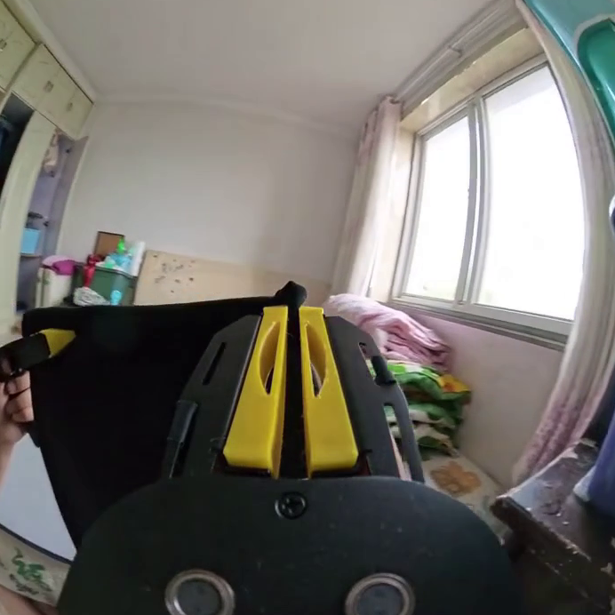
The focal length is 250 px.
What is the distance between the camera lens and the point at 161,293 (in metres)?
3.166

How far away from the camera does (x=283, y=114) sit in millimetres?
3492

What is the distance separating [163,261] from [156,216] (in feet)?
2.318

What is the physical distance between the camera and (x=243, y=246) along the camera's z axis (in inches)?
139.56

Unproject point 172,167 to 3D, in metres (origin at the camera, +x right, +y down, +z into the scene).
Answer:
(-2.033, -2.154, 3.155)

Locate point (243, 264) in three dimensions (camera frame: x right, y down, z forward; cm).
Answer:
(-94.1, -63.5, 354.7)

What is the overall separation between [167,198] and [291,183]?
192.0cm

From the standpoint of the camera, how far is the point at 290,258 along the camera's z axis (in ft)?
12.259

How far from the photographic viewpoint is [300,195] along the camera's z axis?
3.703 m

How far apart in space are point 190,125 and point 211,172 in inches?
38.56

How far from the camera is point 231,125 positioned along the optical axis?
10.858ft

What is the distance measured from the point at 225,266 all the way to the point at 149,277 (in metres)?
1.127

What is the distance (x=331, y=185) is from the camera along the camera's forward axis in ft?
12.525

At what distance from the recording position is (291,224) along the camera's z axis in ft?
12.152

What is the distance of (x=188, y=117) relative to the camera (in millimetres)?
3104

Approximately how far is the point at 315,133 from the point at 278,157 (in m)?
0.835

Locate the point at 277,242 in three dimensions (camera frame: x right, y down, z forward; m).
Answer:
(-0.446, -0.984, 3.669)

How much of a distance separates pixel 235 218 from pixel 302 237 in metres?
1.049
